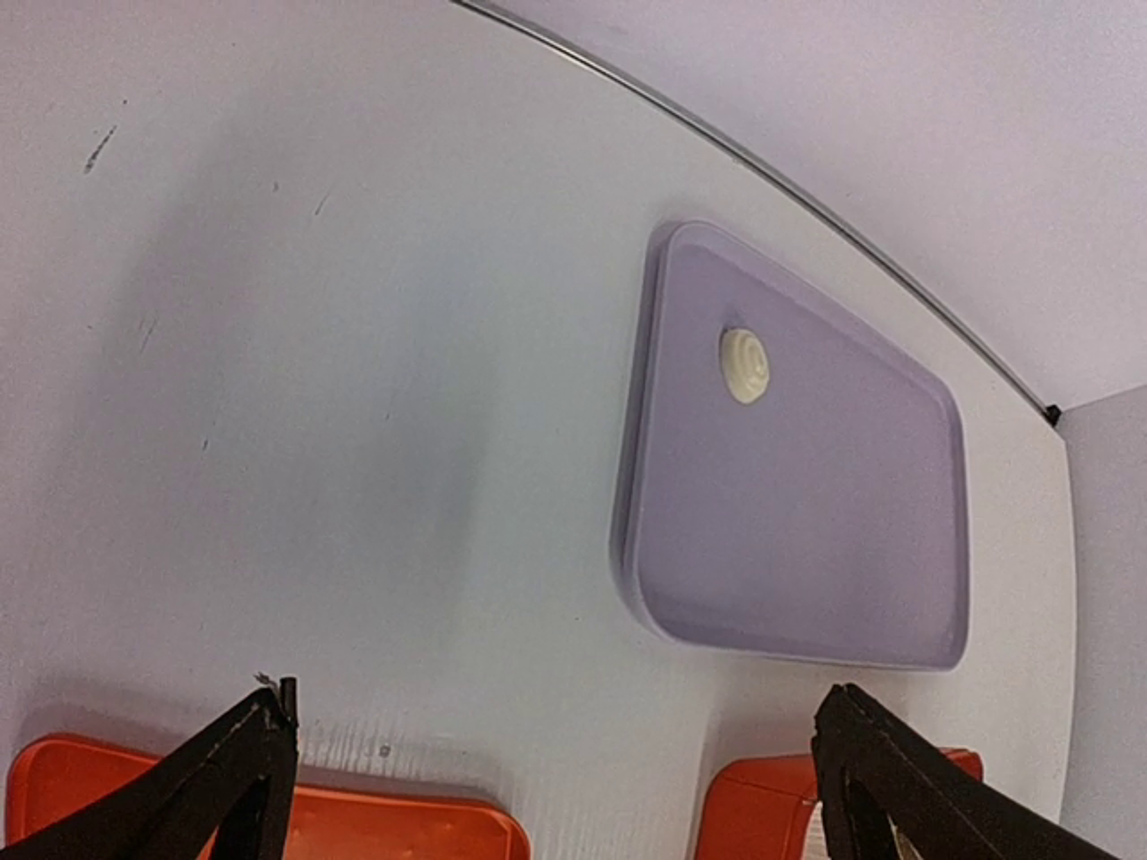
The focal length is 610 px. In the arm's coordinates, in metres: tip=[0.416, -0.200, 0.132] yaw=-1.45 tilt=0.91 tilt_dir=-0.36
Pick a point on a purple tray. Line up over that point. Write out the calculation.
Purple tray: at (798, 527)
Going straight down, the gripper lands at: (375, 670)
Error right in the image: about 0.215 m
Error up in the image: about 0.065 m
Image right, in the arm's axes = (cos(yaw), sin(yaw)) = (cos(-1.45), sin(-1.45)) = (0.121, -0.993)
Image up, in the arm's axes = (-sin(yaw), cos(yaw)) = (0.993, 0.121)
Move = error right * image right + error up * image up = 0.215 * (0.121, -0.993) + 0.065 * (0.993, 0.121) = (0.091, -0.206) m
Goal = tip + move = (0.416, -0.200) + (0.091, -0.206) = (0.507, -0.406) m
Distance to move = sqrt(0.091^2 + (-0.206)^2) = 0.225 m
Lined up already (within 0.02 m)? 0.225 >= 0.02, so no
